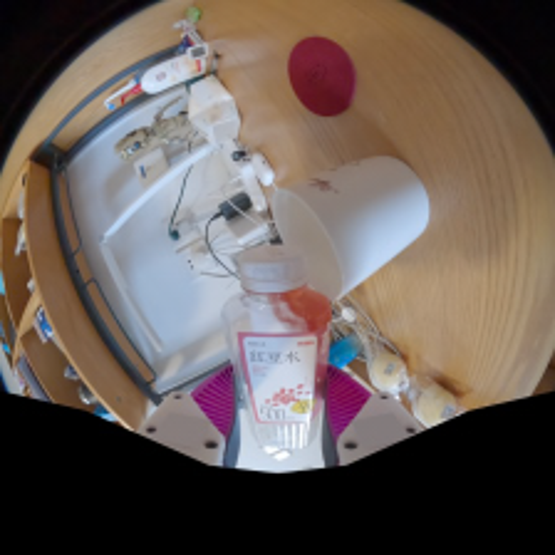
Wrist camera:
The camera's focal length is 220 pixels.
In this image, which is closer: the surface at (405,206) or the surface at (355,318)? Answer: The surface at (405,206) is in front.
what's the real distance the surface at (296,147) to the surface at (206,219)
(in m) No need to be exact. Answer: Looks like 0.35 metres.
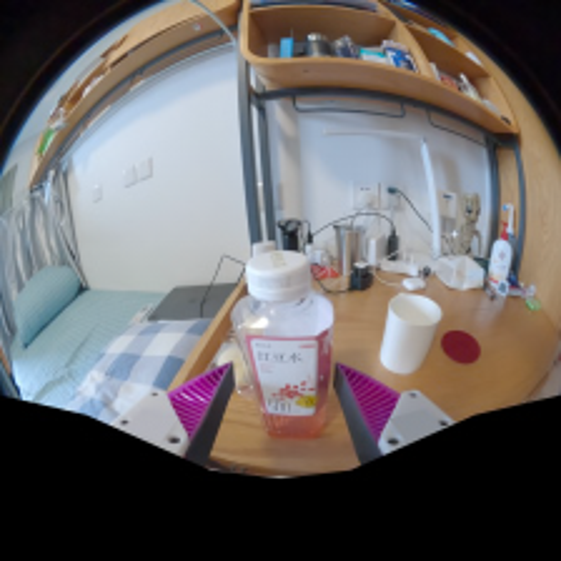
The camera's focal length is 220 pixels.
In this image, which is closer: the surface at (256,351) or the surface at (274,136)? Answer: The surface at (256,351) is in front.
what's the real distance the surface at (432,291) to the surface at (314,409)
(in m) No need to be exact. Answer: Looks like 0.43 metres.
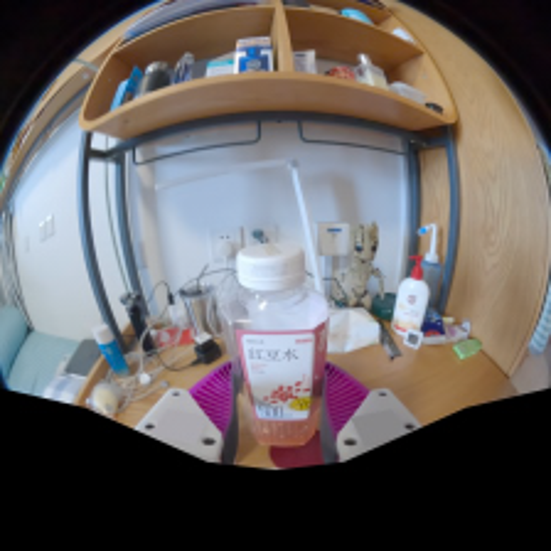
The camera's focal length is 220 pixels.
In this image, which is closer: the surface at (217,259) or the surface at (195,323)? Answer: The surface at (195,323) is in front.
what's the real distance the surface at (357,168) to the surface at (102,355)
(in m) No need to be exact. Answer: Looks like 0.80 metres.
